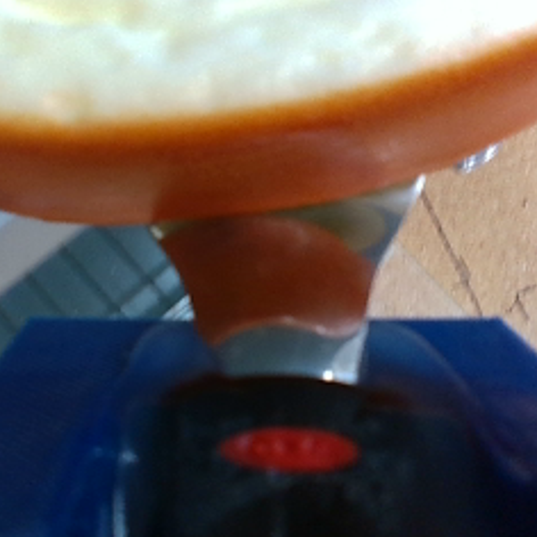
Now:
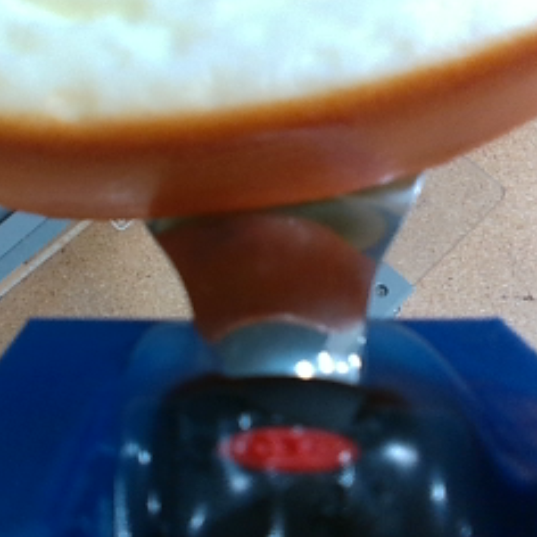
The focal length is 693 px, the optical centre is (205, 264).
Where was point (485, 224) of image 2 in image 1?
out of view
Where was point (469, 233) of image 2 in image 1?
out of view
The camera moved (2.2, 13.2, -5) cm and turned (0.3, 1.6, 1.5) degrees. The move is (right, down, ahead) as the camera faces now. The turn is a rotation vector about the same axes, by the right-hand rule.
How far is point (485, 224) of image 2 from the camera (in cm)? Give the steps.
Match in image 1: out of view, so can't triangulate
Depth: about 44.0 cm
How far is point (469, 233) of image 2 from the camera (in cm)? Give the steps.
Match in image 1: out of view, so can't triangulate
Depth: about 43.9 cm
